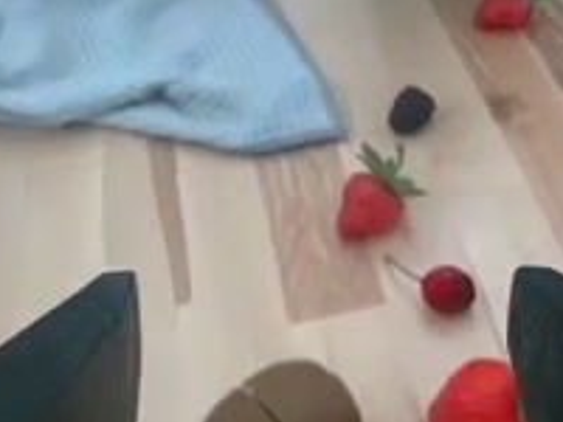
The photo places pixel <277, 68> at a depth of 551 millimeters.
By my estimate, pixel <555, 327> is 93 millimeters from the camera.
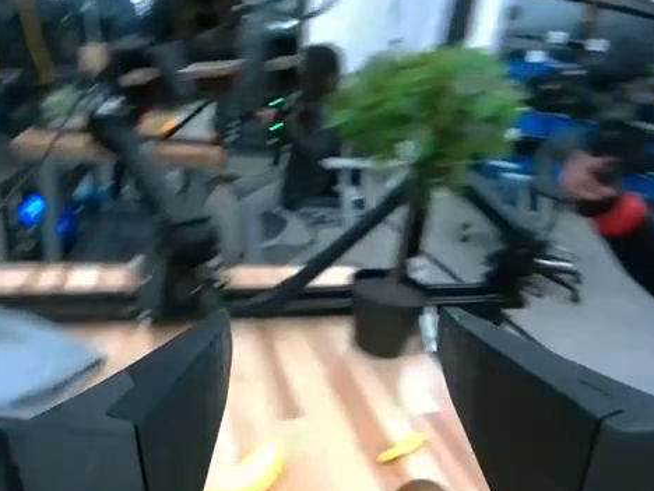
The photo places pixel <562, 343> at a depth of 2714 millimeters.
By my estimate, pixel <179, 242> is 614 millimeters from the camera.
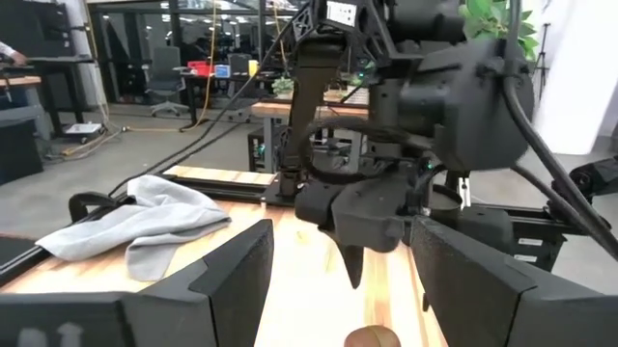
The photo places pixel <179, 98> at a depth of 5281 millimeters.
By my estimate, pixel <544, 117> is 3958 millimeters from the camera.
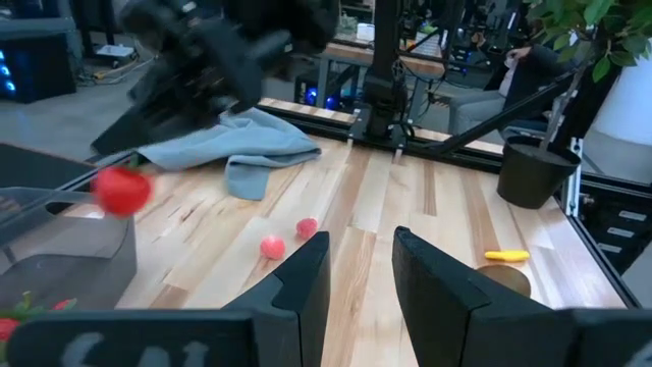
The photo places pixel <341, 263> at a depth of 415 millimeters.
By my estimate, pixel <136, 130> is 250 millimeters from the camera.
